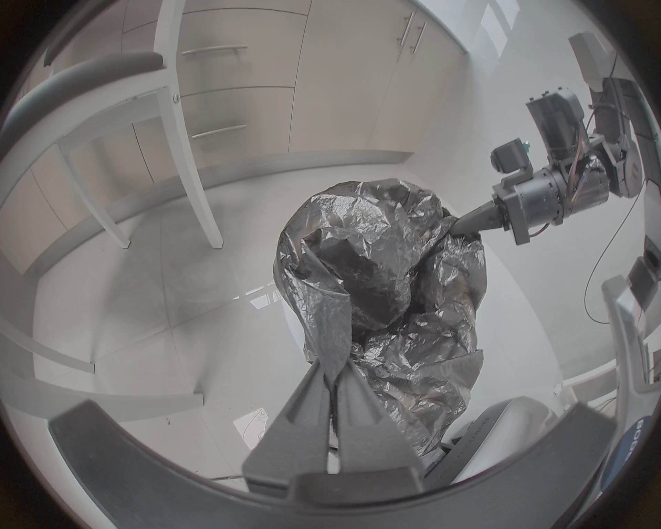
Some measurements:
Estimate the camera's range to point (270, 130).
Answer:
around 460 mm
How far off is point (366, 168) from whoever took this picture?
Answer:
around 847 mm
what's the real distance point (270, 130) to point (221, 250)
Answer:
around 399 mm
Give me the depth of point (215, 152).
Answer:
around 416 mm
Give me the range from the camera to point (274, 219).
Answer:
around 520 mm
